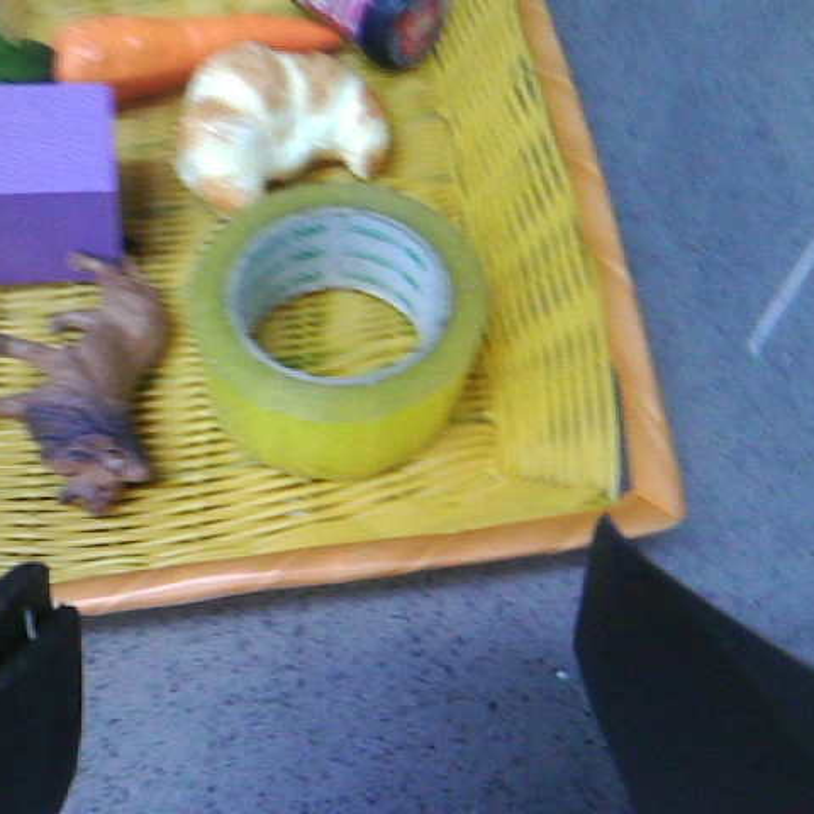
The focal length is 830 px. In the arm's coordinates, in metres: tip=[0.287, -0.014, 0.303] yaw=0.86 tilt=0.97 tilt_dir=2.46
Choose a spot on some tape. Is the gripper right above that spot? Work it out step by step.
Tape: pixel (309, 238)
Spot straight below the gripper: below the image
Offset right in the image ≈ -0.009 m
Offset up in the image ≈ 0.206 m
Image right, in the arm's axes = (cos(yaw), sin(yaw)) = (cos(0.86), sin(0.86)) = (0.652, 0.758)
Image up, in the arm's axes = (-sin(yaw), cos(yaw)) = (-0.758, 0.652)
Move = offset right * image right + offset up * image up = -0.009 * (0.652, 0.758) + 0.206 * (-0.758, 0.652) = (-0.162, 0.127) m
Goal = tip + move = (0.287, -0.014) + (-0.162, 0.127) = (0.125, 0.113) m
Distance to move = sqrt((-0.162)^2 + 0.127^2) = 0.206 m
Lined up (within 0.02 m)? 0.206 >= 0.02, so no
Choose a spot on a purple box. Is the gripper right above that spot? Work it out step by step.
Purple box: pixel (38, 170)
Spot straight below the gripper: below the image
Offset right in the image ≈ -0.115 m
Offset up in the image ≈ 0.223 m
Image right, in the arm's axes = (cos(yaw), sin(yaw)) = (cos(0.86), sin(0.86)) = (0.652, 0.758)
Image up, in the arm's axes = (-sin(yaw), cos(yaw)) = (-0.758, 0.652)
Move = offset right * image right + offset up * image up = -0.115 * (0.652, 0.758) + 0.223 * (-0.758, 0.652) = (-0.244, 0.058) m
Goal = tip + move = (0.287, -0.014) + (-0.244, 0.058) = (0.043, 0.044) m
Distance to move = sqrt((-0.244)^2 + 0.058^2) = 0.251 m
Lined up (within 0.02 m)? 0.251 >= 0.02, so no
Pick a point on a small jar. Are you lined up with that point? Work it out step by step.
Small jar: pixel (397, 33)
Spot straight below the gripper: below the image
Offset right in the image ≈ 0.036 m
Offset up in the image ≈ 0.333 m
Image right, in the arm's axes = (cos(yaw), sin(yaw)) = (cos(0.86), sin(0.86)) = (0.652, 0.758)
Image up, in the arm's axes = (-sin(yaw), cos(yaw)) = (-0.758, 0.652)
Move = offset right * image right + offset up * image up = 0.036 * (0.652, 0.758) + 0.333 * (-0.758, 0.652) = (-0.229, 0.244) m
Goal = tip + move = (0.287, -0.014) + (-0.229, 0.244) = (0.058, 0.230) m
Distance to move = sqrt((-0.229)^2 + 0.244^2) = 0.335 m
Lined up (within 0.02 m)? 0.335 >= 0.02, so no
